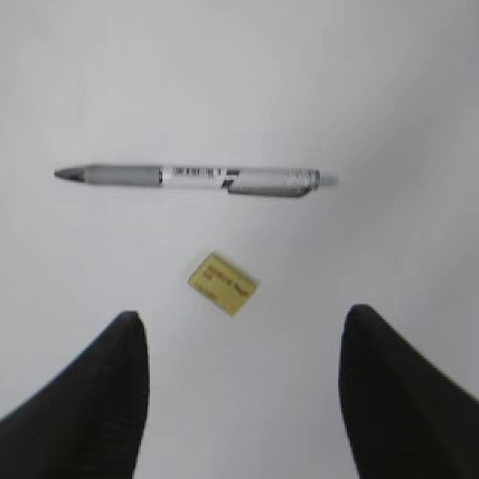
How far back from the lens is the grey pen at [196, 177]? 28 cm from the camera.
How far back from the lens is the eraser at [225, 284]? 30 cm from the camera.
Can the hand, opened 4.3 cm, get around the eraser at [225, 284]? yep
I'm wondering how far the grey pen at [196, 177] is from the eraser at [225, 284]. I'd say 6 cm.
